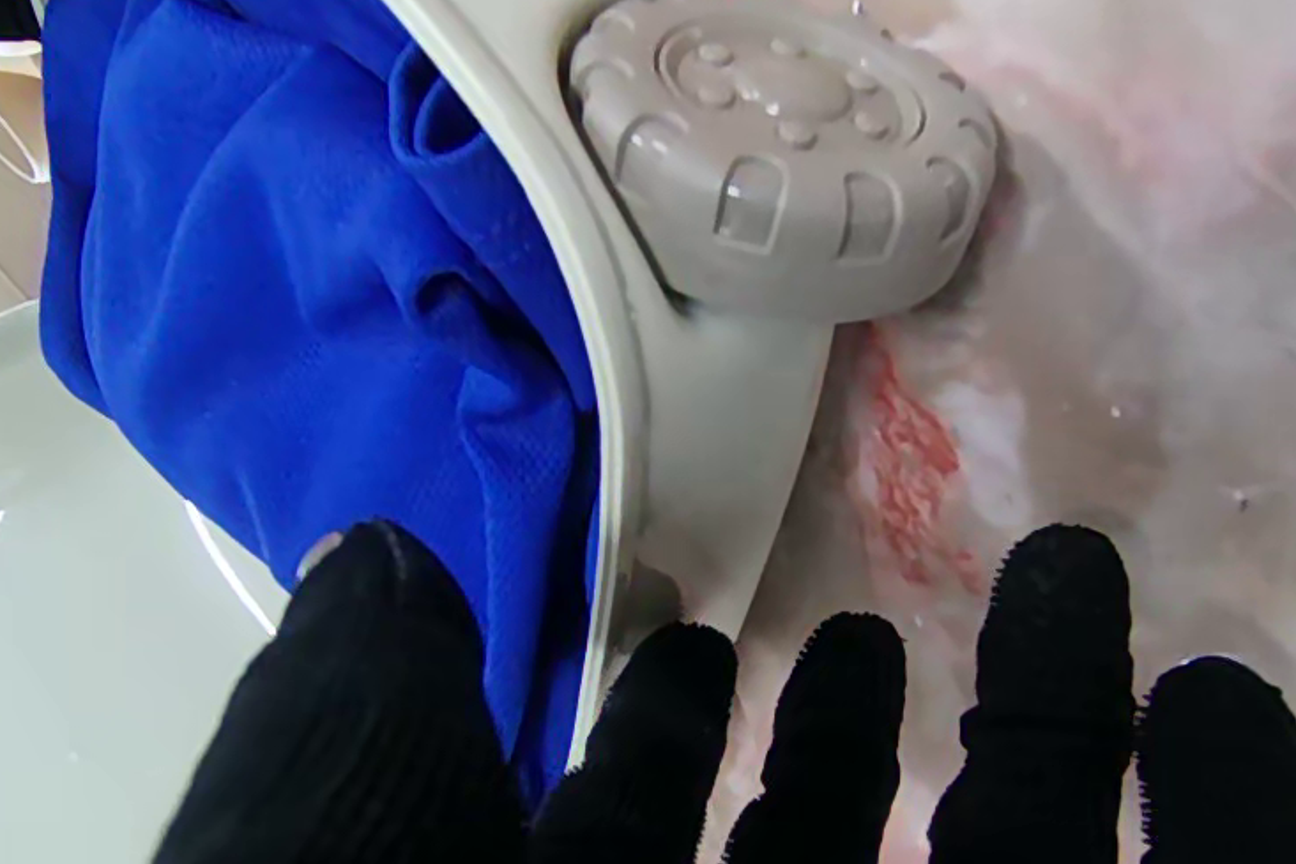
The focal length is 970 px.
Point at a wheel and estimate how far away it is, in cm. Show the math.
Location: (785, 145)
Edge pixels: (582, 134), (991, 184)
Span in the image = sqrt((991 - 582)^2 + (184 - 134)^2) = 412 px
True span: about 5.4 cm
Distance = focal length * true span / span in the image = 970 * 5.4 / 412 = 12.7 cm
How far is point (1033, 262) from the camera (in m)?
0.143
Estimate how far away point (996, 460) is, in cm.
16.6
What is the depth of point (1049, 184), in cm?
13.6
